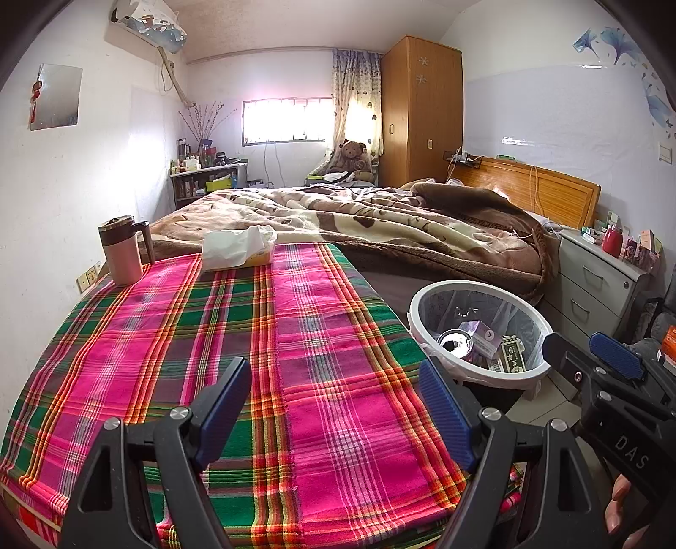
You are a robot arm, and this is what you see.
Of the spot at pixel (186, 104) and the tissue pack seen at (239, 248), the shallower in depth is the tissue pack seen at (239, 248).
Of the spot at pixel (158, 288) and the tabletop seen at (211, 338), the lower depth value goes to the tabletop seen at (211, 338).
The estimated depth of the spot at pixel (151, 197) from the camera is sixty-five inches.
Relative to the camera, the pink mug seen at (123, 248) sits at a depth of fifteen inches.
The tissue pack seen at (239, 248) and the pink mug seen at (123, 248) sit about ten inches from each other.
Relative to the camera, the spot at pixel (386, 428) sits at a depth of eight inches.
